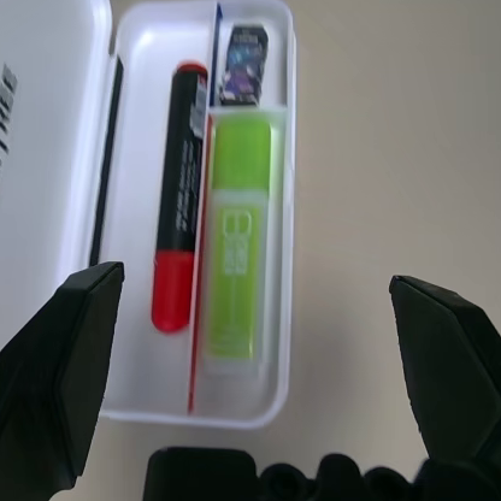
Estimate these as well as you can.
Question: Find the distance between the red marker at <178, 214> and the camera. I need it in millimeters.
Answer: ~201 mm.

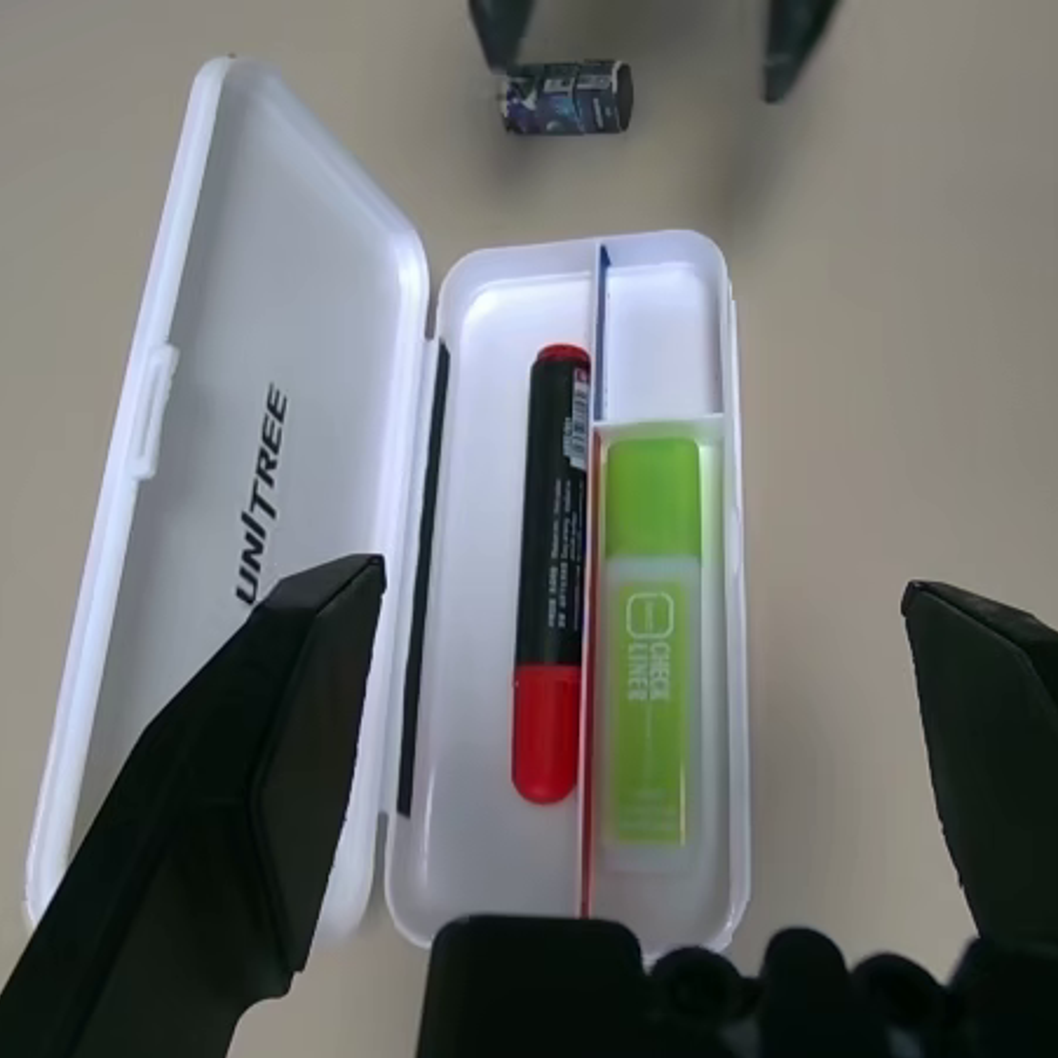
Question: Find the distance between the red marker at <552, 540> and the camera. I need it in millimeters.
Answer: ~241 mm.

